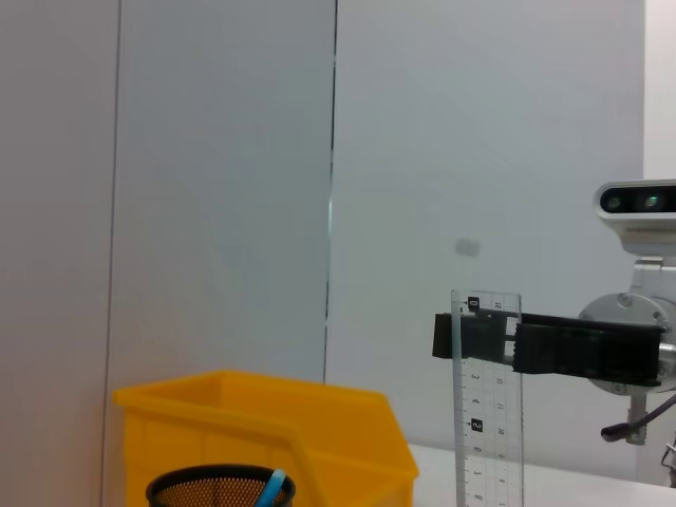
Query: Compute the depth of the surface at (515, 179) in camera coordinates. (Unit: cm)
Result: 83.2
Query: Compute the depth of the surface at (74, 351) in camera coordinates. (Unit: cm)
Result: 53.8
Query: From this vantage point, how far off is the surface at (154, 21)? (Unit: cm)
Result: 62.1
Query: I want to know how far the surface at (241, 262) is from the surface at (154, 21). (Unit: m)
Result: 0.272
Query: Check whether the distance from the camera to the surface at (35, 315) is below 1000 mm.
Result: yep
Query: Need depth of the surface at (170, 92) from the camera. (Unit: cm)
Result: 64.0
